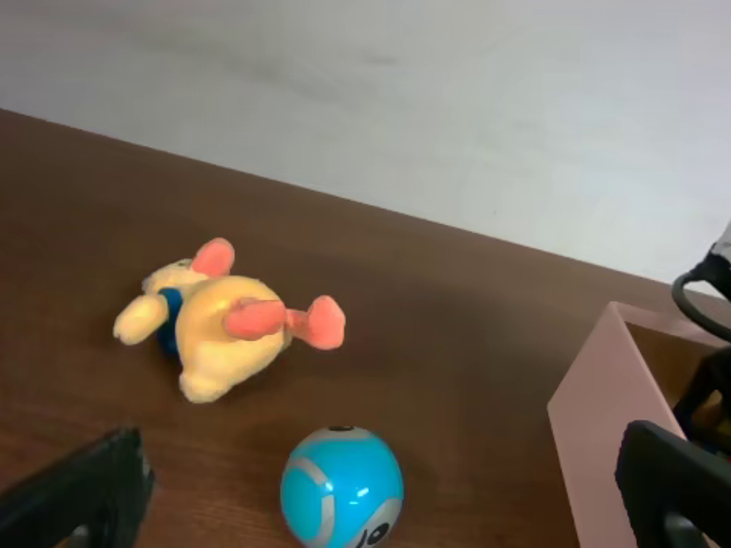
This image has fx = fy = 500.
- Tell me the gap between the fingertips and the yellow plush toy. Report lengths in centimeters. Number only.
= 18.3
- How much up-down offset separates the blue ball from the TCP's approach line in the tool frame in centimeters? Number only. Use signs: + is down.
= 10.2
- left/right distance from the fingertips to the blue ball
Report lengths in centimeters. Number only. Use signs: + is right.
= -2.0
- remaining fingertip advance to the blue ball in centimeters? Number only.
= 8.4
